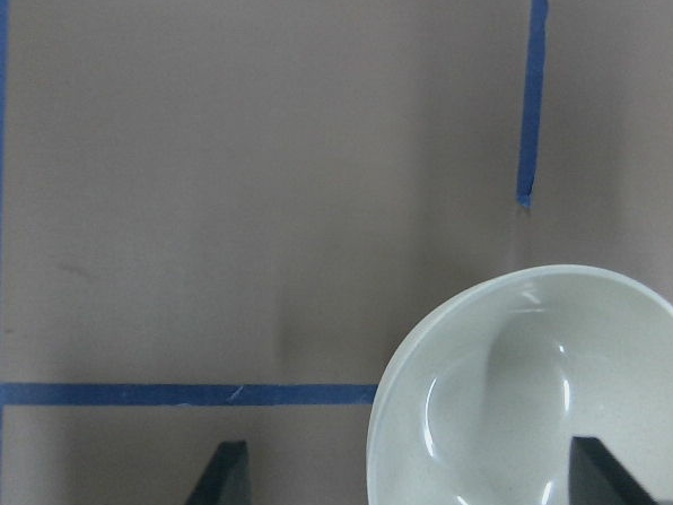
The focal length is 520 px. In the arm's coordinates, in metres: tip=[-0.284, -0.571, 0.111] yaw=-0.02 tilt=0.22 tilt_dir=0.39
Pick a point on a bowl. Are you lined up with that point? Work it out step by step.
Bowl: pixel (545, 355)
Where the gripper would land: (350, 372)
Offset right in the image ≈ 0.108 m
Offset up in the image ≈ 0.002 m
Image right, in the arm's axes = (cos(yaw), sin(yaw)) = (cos(-0.02), sin(-0.02)) = (1.000, -0.020)
Image up, in the arm's axes = (-sin(yaw), cos(yaw)) = (0.020, 1.000)
Move = offset right × image right + offset up × image up = 0.108 × (1.000, -0.020) + 0.002 × (0.020, 1.000) = (0.108, 0.000) m
Target = tip + move = (-0.284, -0.571) + (0.108, 0.000) = (-0.176, -0.571) m
Length of the move = √(0.108² + 0.000²) = 0.108 m
Lined up (within 0.02 m)? 0.108 ≥ 0.02, so no
